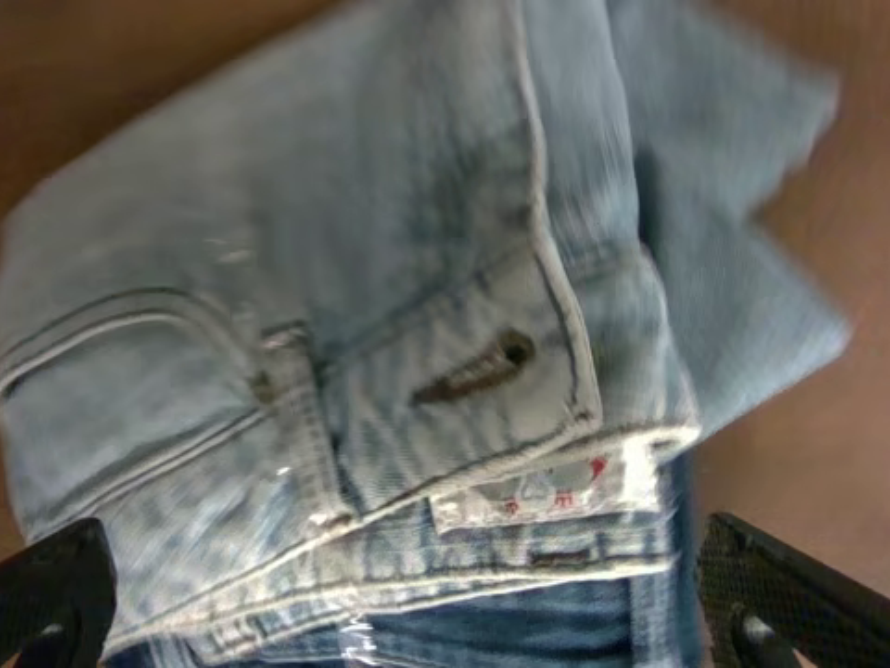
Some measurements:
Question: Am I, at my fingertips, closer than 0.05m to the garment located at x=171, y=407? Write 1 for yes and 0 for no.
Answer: 0

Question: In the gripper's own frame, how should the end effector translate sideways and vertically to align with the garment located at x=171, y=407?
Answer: 0.069m left / 0.025m down

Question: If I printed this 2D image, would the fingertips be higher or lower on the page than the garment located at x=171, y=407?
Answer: lower

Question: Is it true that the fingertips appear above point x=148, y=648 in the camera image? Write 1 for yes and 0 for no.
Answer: 1

